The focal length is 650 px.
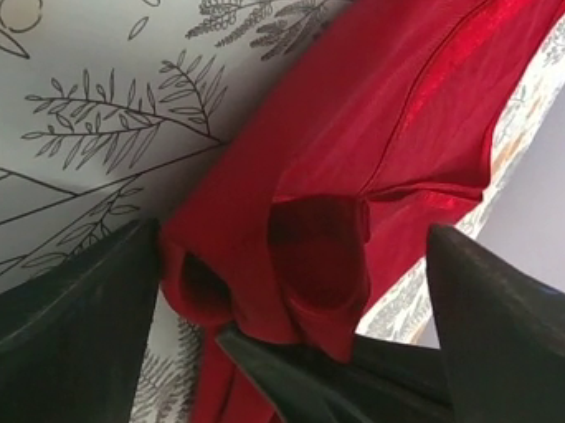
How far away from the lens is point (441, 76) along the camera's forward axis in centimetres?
22.1

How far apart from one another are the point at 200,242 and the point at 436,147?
15.1 centimetres

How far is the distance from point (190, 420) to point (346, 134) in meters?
0.138

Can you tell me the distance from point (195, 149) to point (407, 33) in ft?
0.213

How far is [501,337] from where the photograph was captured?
96mm

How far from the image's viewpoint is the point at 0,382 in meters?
0.075

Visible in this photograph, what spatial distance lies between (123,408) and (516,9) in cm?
20.2

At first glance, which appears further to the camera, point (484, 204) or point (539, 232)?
point (539, 232)

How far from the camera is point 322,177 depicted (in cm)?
17.0

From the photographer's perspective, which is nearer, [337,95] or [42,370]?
[42,370]

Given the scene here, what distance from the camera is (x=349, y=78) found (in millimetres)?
158

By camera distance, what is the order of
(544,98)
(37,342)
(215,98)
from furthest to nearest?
(544,98), (215,98), (37,342)

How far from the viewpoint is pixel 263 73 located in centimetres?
15.6

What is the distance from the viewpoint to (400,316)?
0.523 m

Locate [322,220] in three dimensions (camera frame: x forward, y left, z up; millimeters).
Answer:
(170, -11, -2)

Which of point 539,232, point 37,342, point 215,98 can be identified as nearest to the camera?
point 37,342

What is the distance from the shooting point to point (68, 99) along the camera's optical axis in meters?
0.111

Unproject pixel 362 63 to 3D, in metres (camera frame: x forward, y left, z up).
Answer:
(0.160, -0.020, 0.037)

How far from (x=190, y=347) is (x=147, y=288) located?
74mm

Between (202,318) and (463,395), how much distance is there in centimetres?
7.0

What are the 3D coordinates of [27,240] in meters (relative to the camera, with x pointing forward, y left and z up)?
(0.122, 0.048, -0.005)

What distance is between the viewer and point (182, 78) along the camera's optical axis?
0.432 feet
